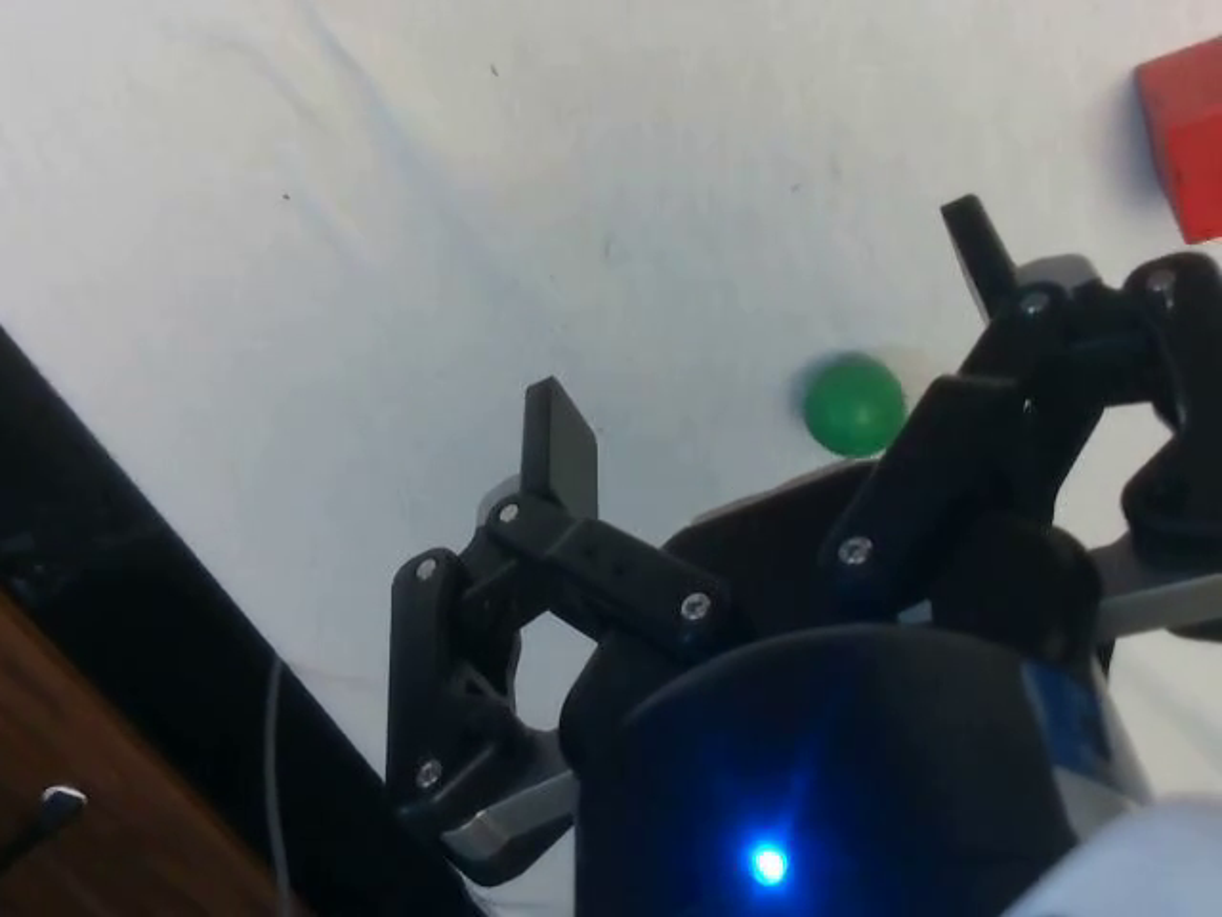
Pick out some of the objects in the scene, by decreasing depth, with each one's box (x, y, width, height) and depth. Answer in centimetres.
wooden drawer: [0, 596, 277, 321]; 94.7 cm
green ball: [802, 353, 105, 104]; 48.6 cm

